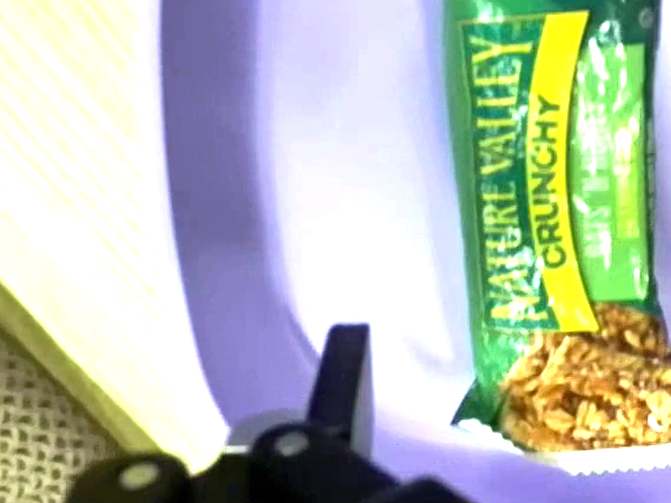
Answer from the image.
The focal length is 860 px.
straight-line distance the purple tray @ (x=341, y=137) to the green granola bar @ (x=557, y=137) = 5 centimetres.
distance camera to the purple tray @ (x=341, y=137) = 20 centimetres.
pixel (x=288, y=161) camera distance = 20 centimetres.
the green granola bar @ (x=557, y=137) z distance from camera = 17 centimetres.
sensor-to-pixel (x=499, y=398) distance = 19 centimetres.
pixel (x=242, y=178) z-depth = 20 centimetres.
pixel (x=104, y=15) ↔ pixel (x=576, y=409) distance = 14 centimetres.
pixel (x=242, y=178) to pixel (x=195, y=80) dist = 3 centimetres.
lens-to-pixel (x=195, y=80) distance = 18 centimetres.
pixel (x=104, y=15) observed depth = 20 centimetres.
